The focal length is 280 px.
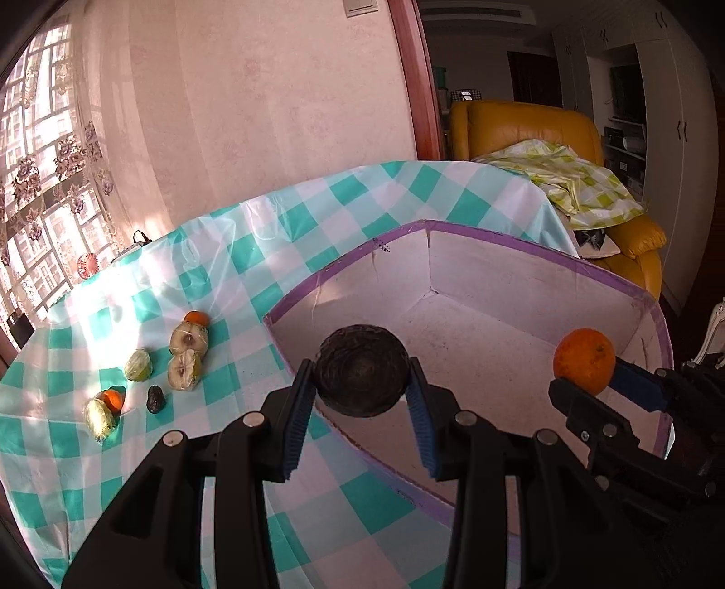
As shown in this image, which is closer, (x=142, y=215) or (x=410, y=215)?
(x=410, y=215)

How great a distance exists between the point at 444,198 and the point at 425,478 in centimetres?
37.3

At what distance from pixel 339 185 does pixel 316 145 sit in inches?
13.41

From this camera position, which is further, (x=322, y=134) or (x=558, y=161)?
(x=558, y=161)

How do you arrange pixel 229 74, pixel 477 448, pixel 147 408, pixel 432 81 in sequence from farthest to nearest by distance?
pixel 229 74 > pixel 432 81 > pixel 147 408 > pixel 477 448

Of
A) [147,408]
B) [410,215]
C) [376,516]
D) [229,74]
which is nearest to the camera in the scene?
[376,516]

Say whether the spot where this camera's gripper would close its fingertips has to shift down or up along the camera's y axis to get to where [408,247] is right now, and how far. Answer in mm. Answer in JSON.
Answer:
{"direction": "up", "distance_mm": 100}

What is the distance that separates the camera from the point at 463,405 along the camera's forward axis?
0.826 feet

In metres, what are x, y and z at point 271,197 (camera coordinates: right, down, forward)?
(-0.162, -0.181, 0.465)

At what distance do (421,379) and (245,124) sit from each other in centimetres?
95.9

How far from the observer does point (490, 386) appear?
262 mm

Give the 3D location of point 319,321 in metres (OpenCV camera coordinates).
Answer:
(-0.044, 0.025, 0.290)

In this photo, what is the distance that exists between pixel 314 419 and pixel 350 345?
202mm

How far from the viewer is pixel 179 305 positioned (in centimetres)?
42.2

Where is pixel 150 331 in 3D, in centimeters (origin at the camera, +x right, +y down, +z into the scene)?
(-37.5, 6.0, 39.1)

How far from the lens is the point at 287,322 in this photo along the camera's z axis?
9.95 inches

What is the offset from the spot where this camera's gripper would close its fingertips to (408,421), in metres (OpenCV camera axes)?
(0.047, 0.085, 0.121)

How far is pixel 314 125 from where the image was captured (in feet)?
2.263

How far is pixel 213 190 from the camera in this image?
36.61 inches

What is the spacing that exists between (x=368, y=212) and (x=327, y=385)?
0.423m

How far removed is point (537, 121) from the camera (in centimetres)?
88.7

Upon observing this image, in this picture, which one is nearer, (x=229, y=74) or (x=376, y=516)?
(x=376, y=516)

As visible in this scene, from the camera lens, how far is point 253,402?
0.299 meters

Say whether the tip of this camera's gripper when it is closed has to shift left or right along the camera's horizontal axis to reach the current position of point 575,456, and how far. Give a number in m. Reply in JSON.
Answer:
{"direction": "right", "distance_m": 0.060}

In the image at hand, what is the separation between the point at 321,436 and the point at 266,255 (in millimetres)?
334

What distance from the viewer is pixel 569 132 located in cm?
83.0

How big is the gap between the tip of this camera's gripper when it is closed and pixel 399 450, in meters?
0.148
